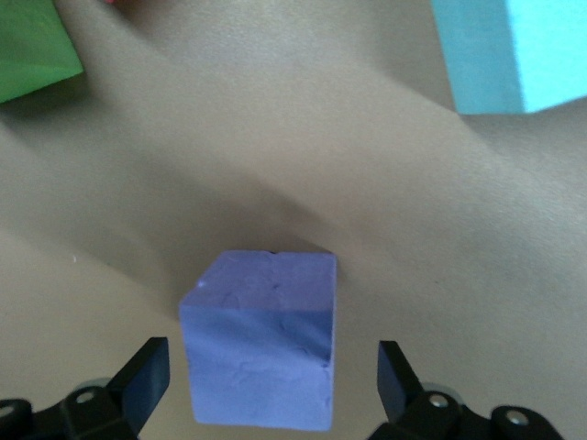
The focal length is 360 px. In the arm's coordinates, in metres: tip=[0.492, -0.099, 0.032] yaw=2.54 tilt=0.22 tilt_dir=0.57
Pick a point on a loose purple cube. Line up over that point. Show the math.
Loose purple cube: pixel (261, 354)
Where the gripper would land: (274, 358)
Gap right in the image: about -0.002 m
Gap up in the image: about 0.017 m
Image right, in the arm's axes = (cos(yaw), sin(yaw)) = (cos(2.54), sin(2.54)) = (-0.824, 0.566)
Image up, in the arm's axes = (-sin(yaw), cos(yaw)) = (-0.566, -0.824)
Move = gap right * image right + gap up * image up = -0.002 * (-0.824, 0.566) + 0.017 * (-0.566, -0.824) = (-0.008, -0.015) m
Target = tip + move = (0.492, -0.099) + (-0.008, -0.015) = (0.484, -0.114) m
Length of the move = sqrt((-0.008)^2 + (-0.015)^2) = 0.017 m
Already lined up (within 0.02 m)? 0.017 < 0.02, so yes
